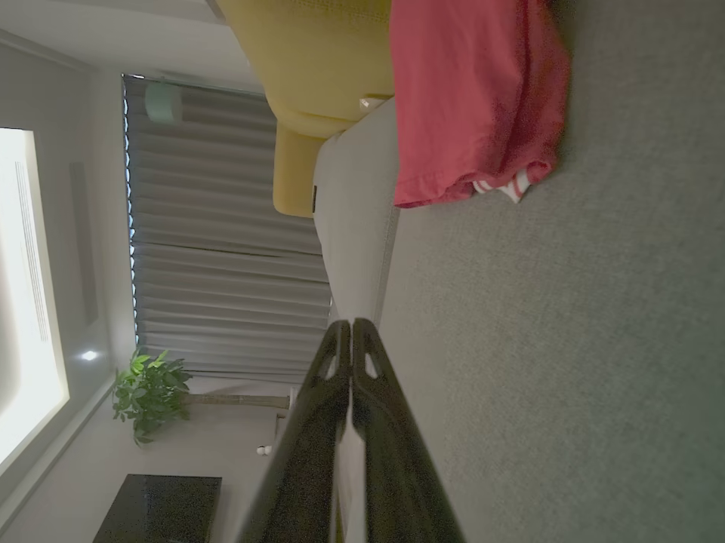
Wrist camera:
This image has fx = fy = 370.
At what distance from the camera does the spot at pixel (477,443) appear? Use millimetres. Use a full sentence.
The distance from the camera to the spot at pixel (477,443) is 203 mm.
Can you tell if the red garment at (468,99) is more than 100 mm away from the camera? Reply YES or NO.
YES
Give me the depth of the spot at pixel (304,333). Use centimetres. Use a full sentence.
Measured from the camera, the spot at pixel (304,333) is 424.5 cm away.
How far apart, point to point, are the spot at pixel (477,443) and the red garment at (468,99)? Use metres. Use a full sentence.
The distance from the spot at pixel (477,443) to the red garment at (468,99) is 0.186 m.
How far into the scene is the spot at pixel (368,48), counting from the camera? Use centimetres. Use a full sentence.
Measured from the camera, the spot at pixel (368,48) is 57.6 cm away.
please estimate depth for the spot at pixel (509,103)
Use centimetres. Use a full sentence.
Measured from the camera, the spot at pixel (509,103) is 17.8 cm away.
